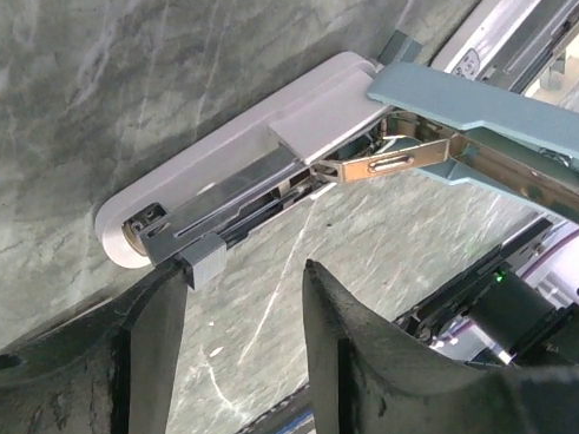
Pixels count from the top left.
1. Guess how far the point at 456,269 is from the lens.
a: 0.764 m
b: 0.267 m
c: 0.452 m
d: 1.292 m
c: 0.452 m
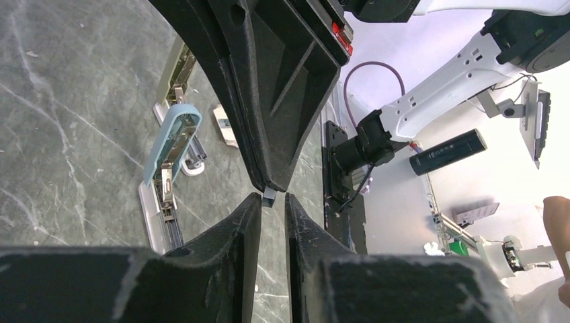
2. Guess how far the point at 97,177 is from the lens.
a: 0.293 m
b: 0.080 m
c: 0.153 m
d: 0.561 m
a: 0.293 m
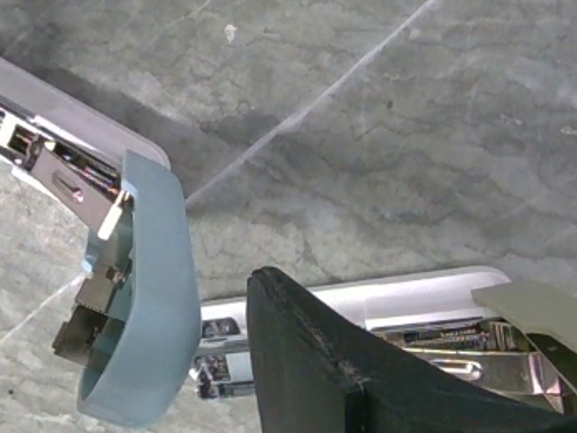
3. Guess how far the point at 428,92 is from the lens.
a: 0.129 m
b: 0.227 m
b: 0.227 m
